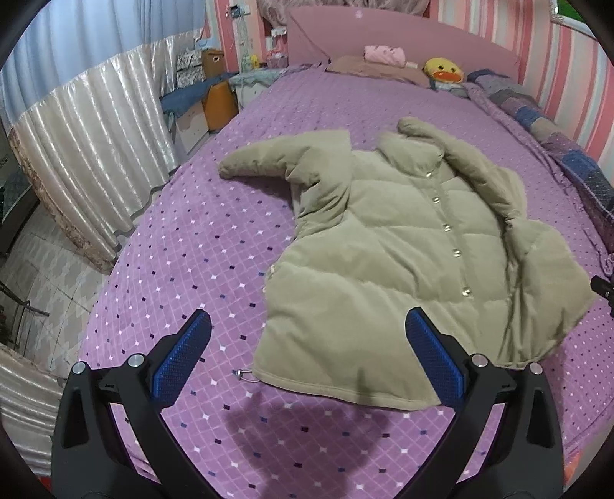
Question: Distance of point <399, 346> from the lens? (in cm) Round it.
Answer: approx. 22 cm

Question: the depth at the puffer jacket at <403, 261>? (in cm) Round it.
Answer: approx. 30 cm

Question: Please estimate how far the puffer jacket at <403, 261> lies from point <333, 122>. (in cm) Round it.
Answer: approx. 58 cm

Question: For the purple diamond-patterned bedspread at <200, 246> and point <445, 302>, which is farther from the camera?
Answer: the purple diamond-patterned bedspread at <200, 246>

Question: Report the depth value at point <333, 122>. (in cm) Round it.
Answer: approx. 70 cm

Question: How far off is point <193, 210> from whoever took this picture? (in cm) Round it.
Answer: approx. 47 cm

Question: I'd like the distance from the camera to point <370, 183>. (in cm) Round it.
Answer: approx. 43 cm

